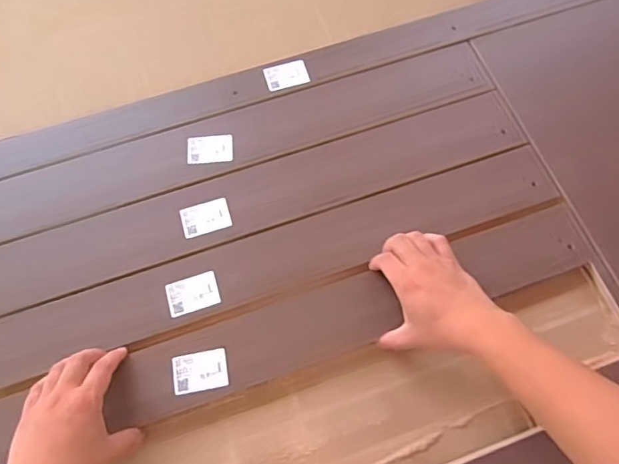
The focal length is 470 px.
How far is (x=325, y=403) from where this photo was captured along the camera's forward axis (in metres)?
0.568

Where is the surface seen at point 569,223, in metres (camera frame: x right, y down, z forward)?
(0.333, -0.014, 0.620)

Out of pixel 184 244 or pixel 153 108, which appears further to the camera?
pixel 153 108

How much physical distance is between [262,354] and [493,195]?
0.369 meters

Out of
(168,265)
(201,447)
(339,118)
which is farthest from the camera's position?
(339,118)

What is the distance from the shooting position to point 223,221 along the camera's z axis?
2.018ft

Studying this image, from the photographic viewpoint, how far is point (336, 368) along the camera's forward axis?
1.903ft

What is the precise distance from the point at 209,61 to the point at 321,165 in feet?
0.843

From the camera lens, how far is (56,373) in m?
0.508

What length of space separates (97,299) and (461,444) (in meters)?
0.464

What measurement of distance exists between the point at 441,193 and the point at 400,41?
253 mm

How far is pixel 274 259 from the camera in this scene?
62.9cm

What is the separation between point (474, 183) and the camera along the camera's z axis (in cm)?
65.0

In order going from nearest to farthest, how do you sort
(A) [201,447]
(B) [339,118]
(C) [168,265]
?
(A) [201,447]
(C) [168,265]
(B) [339,118]

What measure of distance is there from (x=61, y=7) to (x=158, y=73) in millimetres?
220

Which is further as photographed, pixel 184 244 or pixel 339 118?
pixel 339 118

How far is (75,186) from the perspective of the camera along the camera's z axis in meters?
0.647

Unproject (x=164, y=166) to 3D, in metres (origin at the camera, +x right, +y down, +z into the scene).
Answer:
(-0.201, -0.093, 0.644)

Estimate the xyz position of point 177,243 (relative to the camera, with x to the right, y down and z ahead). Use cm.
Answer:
(-17.1, 1.2, 60.8)

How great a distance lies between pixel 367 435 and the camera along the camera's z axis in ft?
1.824

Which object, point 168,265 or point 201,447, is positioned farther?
point 168,265

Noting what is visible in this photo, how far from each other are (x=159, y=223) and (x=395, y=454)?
0.389 meters

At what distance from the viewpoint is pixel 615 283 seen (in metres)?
0.597
